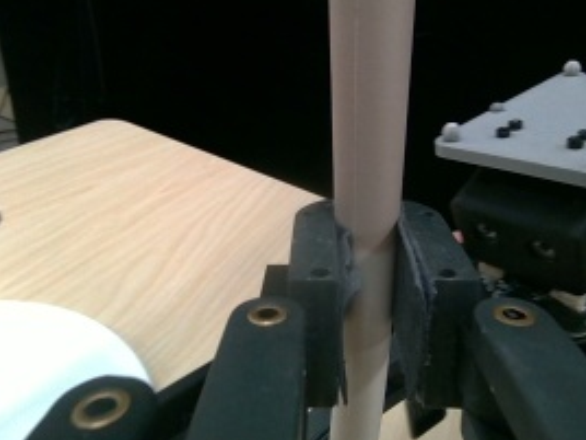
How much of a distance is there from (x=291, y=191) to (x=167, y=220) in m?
0.146

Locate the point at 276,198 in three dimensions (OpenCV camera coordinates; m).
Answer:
(-0.017, -0.024, 0.513)

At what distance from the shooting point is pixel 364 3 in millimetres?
74

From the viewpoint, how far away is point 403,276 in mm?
89

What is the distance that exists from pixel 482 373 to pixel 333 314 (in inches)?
0.91

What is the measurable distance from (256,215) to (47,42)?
1.004 meters

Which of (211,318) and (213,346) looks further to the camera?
(211,318)

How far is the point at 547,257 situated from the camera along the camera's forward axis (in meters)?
0.146

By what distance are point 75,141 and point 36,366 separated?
319 millimetres

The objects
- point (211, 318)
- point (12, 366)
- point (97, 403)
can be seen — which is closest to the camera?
point (97, 403)

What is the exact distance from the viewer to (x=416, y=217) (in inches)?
3.82

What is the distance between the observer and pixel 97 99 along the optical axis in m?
1.175

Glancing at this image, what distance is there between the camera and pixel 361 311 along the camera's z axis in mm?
98

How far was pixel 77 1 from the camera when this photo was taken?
1.088 metres

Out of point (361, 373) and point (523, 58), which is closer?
point (361, 373)

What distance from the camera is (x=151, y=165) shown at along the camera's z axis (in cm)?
52.4

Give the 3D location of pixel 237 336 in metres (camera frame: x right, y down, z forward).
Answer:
(-0.008, 0.016, 0.066)

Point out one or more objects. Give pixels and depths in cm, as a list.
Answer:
- spoon (372, 110): 8.1 cm
